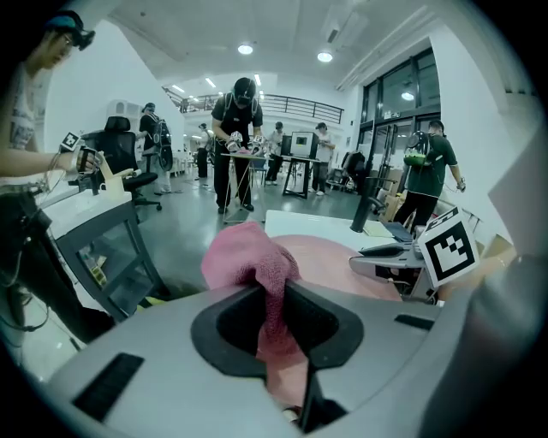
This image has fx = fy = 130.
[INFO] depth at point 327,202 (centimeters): 257
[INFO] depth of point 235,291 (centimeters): 8
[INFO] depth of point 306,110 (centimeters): 433
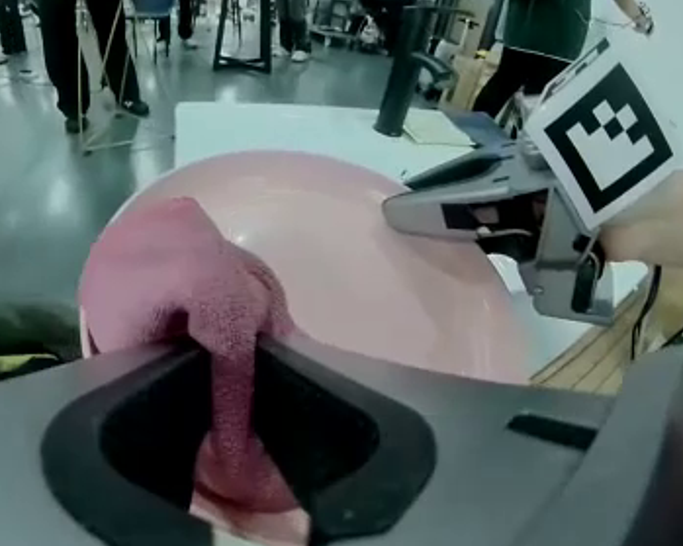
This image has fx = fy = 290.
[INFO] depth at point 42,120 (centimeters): 86
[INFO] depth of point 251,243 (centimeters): 23
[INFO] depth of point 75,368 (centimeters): 6
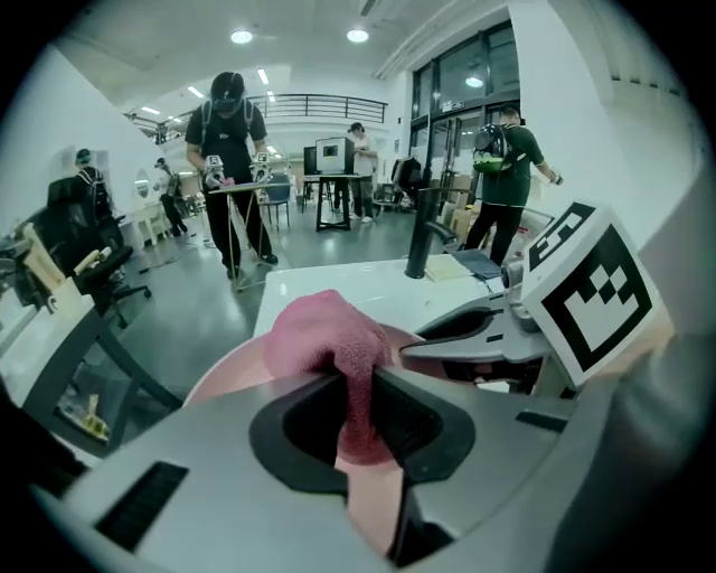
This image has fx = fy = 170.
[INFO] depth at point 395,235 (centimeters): 243
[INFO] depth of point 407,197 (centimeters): 411
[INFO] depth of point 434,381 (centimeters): 8
